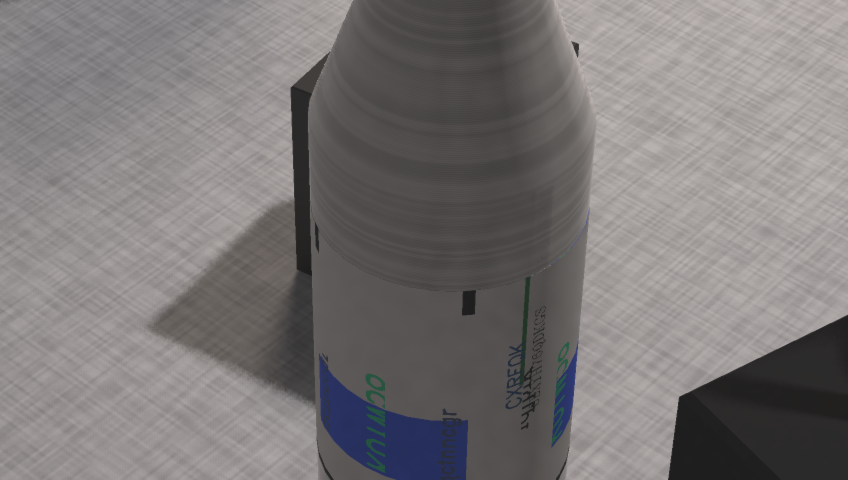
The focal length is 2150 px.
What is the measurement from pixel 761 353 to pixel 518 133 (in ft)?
0.630

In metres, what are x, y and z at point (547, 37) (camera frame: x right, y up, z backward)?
(0.024, 0.040, -0.423)

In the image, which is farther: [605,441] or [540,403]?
[605,441]

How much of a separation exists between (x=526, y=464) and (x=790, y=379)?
69 mm

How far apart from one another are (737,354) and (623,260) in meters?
0.048

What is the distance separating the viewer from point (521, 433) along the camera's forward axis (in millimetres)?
475

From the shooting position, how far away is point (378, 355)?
1.503ft

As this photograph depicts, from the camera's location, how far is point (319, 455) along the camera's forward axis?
0.506 m

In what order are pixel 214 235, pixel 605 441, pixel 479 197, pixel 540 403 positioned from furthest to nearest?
pixel 214 235 → pixel 605 441 → pixel 540 403 → pixel 479 197

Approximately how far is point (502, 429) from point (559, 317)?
29mm

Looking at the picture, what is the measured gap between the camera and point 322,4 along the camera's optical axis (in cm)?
71.2

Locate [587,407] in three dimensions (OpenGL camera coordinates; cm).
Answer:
(4.4, -4.5, -57.6)

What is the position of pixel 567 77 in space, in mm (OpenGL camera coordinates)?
(29, 33, -431)

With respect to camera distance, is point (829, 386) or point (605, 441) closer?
point (829, 386)

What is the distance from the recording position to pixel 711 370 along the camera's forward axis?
0.587 metres

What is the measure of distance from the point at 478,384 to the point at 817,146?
0.236 metres

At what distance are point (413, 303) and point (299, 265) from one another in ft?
0.565

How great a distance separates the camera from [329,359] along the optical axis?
0.474 m

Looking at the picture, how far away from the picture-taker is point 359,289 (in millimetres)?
449

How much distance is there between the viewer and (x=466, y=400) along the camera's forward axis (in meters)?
0.462

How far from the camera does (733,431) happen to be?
49.2 centimetres

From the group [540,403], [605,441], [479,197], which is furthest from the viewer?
[605,441]
